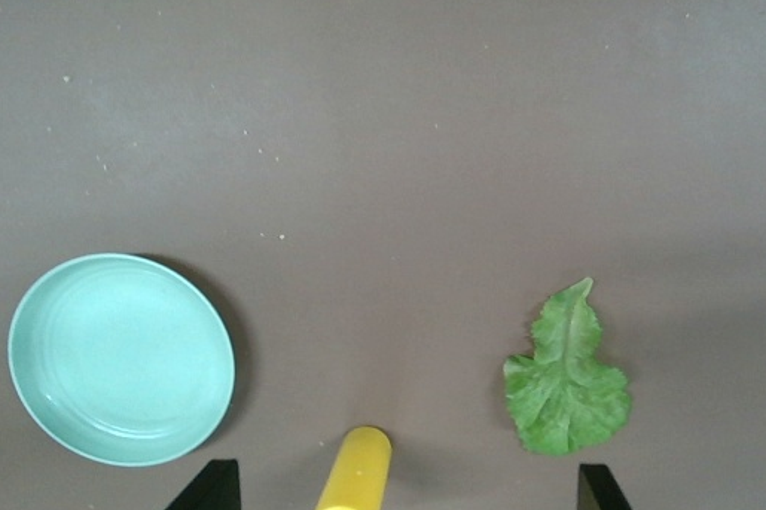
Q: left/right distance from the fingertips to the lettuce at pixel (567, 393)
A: Right by 0.121 m.
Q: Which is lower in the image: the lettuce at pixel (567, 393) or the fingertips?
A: The fingertips.
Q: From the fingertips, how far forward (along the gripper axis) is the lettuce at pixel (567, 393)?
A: Approx. 0.361 m.
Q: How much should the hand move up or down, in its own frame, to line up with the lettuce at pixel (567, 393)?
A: Down by 0.100 m.
